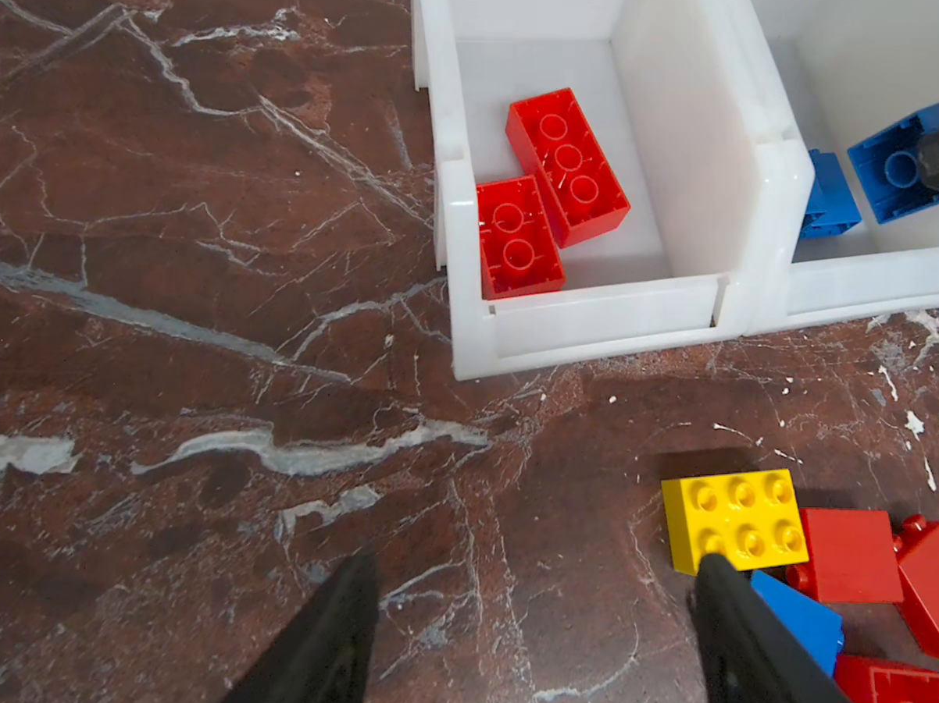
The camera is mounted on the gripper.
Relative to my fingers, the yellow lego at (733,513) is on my right.
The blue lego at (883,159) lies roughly 212 millimeters from the fingertips.
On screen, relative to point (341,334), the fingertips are lower.
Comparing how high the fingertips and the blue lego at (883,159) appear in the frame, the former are lower.
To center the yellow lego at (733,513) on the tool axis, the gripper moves 78 millimeters right and 77 millimeters down.
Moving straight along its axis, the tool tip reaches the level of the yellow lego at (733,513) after 83 millimeters.
